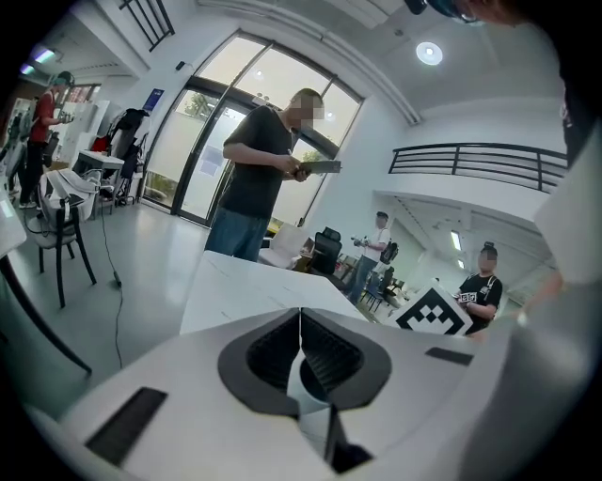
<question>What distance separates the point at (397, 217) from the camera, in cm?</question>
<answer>374.5cm</answer>
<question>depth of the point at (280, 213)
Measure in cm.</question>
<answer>301.5cm</answer>
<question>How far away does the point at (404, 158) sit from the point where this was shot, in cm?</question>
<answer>271.6cm</answer>
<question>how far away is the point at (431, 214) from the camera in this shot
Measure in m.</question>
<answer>2.900m</answer>
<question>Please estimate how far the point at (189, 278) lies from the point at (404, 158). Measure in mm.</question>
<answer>4685mm</answer>
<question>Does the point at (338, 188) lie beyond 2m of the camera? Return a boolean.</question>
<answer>true</answer>
